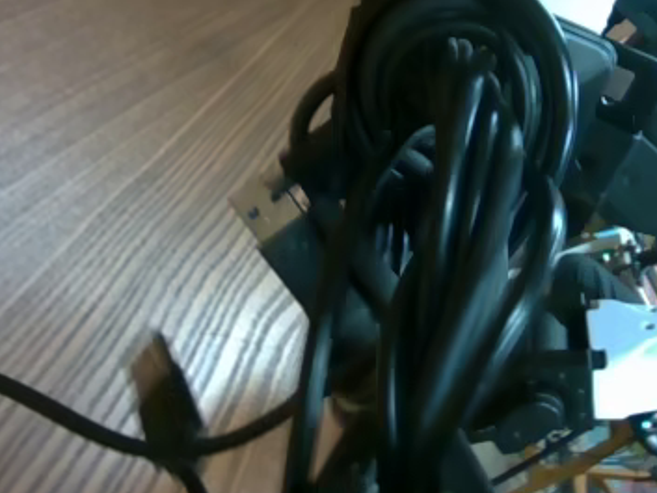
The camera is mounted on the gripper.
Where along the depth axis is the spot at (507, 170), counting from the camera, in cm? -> about 9.4 cm
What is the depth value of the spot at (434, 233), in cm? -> about 9.0 cm
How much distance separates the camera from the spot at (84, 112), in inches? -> about 13.2 in
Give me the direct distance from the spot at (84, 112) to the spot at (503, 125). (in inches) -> about 11.4 in
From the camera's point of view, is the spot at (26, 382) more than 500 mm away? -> no
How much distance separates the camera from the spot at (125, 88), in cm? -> about 36.4 cm
